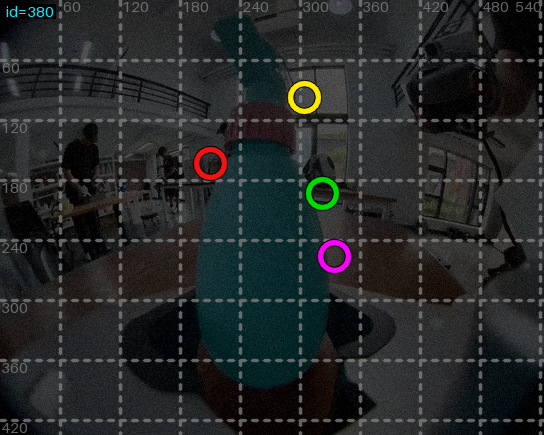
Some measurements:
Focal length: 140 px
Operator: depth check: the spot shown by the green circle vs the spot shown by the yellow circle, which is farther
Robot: the spot shown by the yellow circle
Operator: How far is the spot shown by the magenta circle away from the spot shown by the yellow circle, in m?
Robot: approx. 4.61 meters
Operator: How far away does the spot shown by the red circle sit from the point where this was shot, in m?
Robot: approx. 4.03 meters
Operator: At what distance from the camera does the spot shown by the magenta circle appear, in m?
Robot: approx. 0.21 meters
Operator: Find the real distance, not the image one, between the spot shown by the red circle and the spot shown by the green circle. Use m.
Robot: approx. 4.02 meters
